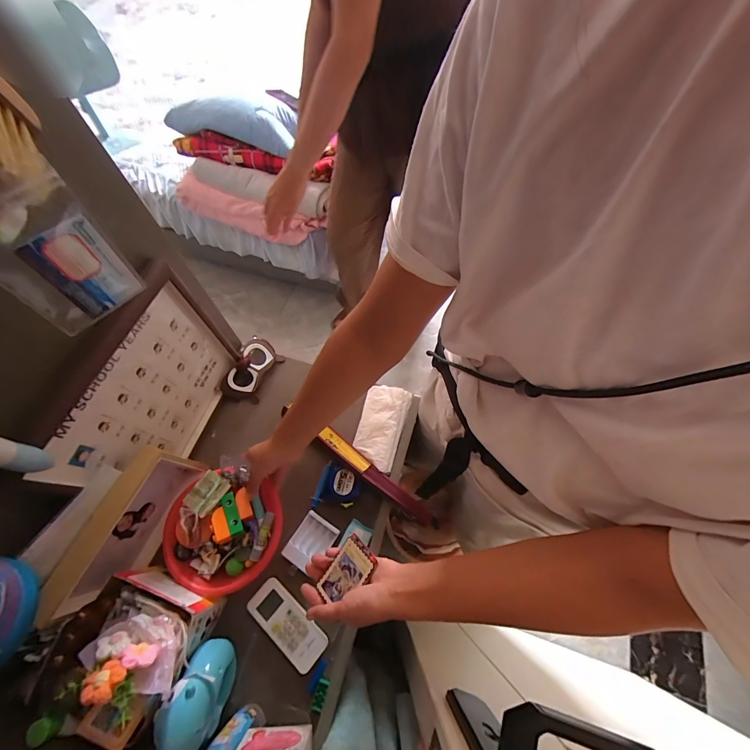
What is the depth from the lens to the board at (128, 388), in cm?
49.8
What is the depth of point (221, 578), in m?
0.493
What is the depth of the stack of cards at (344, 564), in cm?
42.8
